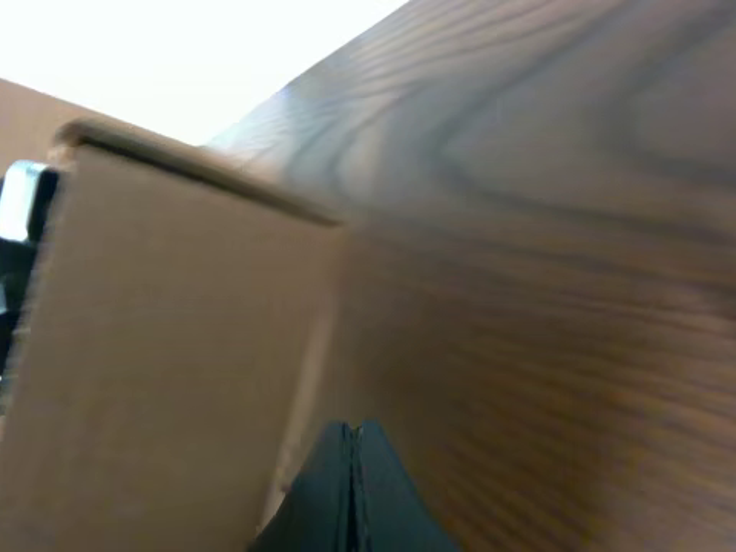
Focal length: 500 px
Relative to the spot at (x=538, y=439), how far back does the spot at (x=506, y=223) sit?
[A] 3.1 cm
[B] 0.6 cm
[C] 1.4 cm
A

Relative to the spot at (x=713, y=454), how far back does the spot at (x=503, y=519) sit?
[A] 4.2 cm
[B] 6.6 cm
A

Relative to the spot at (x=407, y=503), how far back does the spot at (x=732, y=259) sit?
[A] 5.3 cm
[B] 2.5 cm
A

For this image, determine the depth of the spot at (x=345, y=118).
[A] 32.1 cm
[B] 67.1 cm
A

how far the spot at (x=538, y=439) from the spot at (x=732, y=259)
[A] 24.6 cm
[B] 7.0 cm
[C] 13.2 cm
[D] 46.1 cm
B

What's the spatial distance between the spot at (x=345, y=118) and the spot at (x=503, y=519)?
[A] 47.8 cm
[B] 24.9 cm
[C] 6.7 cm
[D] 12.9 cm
B

